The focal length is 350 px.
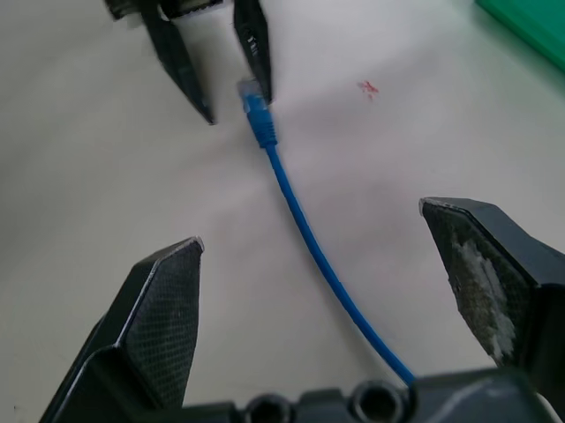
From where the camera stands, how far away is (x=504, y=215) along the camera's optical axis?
73 mm

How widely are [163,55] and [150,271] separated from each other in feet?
0.479

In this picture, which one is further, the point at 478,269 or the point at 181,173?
the point at 181,173

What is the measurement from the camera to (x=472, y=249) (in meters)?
0.074

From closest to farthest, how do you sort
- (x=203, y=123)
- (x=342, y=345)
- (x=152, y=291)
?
(x=152, y=291), (x=342, y=345), (x=203, y=123)

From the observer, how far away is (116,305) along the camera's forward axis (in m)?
0.067

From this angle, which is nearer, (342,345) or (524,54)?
(342,345)

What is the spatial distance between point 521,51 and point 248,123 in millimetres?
167

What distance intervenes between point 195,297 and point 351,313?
73mm

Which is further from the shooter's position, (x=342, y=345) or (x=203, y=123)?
(x=203, y=123)

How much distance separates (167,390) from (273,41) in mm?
190

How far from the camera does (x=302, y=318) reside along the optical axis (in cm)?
14.6

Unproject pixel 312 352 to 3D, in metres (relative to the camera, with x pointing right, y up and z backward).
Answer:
(0.014, -0.058, -0.142)

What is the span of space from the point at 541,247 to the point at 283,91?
0.155m

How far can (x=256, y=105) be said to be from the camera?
18.4cm

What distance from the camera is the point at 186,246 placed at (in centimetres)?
9.4

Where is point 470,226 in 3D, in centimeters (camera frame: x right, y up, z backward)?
(4.2, -0.3, -7.5)

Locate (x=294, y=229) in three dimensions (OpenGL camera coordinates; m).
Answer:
(0.008, -0.009, -0.164)

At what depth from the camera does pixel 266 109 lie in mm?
183

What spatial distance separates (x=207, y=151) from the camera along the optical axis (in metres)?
0.184

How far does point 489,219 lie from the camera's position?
0.072 meters

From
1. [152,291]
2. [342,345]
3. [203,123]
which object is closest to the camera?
[152,291]

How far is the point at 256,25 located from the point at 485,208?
16.1 cm
